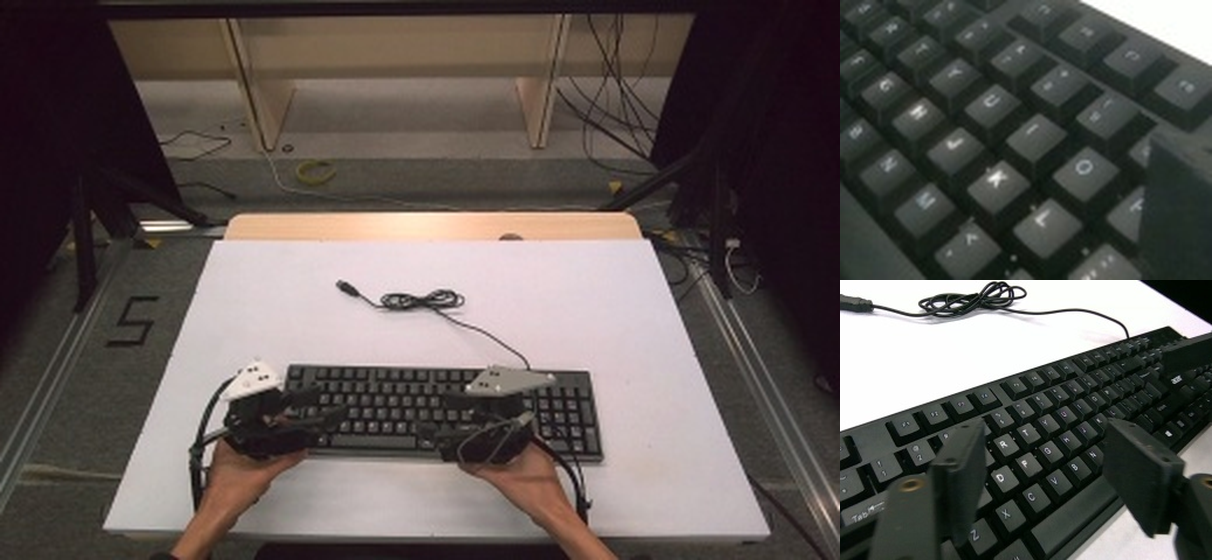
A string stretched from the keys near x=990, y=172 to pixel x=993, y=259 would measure 1in.
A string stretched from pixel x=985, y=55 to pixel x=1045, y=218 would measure 3in.
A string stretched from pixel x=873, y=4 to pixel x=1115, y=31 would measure 4in.
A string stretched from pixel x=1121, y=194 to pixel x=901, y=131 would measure 3in.
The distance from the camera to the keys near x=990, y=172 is 7in.
